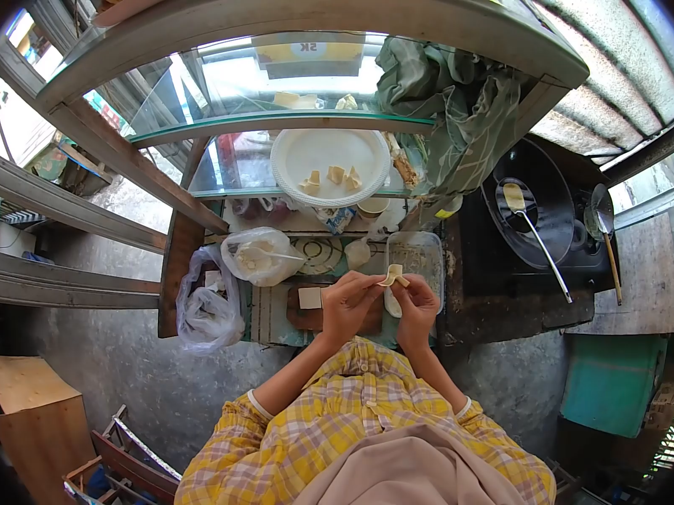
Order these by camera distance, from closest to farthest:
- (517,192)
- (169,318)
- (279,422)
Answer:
(279,422) → (169,318) → (517,192)

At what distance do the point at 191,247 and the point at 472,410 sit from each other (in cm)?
68.3

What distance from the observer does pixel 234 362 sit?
129.2 centimetres

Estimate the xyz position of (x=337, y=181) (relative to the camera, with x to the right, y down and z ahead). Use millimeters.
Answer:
(1, -119, 424)

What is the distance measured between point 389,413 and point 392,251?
1.495ft

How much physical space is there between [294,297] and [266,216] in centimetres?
20.6

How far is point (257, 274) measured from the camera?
0.498 meters

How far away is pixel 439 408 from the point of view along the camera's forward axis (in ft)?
0.842

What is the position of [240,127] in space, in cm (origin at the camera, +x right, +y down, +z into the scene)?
(-21.6, -27.7, 50.1)

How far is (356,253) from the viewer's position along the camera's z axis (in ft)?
2.034

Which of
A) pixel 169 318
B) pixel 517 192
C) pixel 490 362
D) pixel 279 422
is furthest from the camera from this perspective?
pixel 490 362

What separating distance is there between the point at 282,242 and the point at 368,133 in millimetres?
271

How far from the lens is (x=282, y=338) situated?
1.989 ft

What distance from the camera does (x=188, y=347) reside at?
0.444 m

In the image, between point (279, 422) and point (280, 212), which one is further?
point (280, 212)

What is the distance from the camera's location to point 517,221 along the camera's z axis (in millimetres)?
582

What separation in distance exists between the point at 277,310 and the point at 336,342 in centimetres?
31.1

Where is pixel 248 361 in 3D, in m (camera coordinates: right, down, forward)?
(-0.495, 0.609, 1.298)

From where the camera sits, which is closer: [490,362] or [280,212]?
[280,212]

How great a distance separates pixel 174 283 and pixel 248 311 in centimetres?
19.8

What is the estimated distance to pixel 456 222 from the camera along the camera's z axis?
68.2 cm

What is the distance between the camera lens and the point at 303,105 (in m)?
0.498
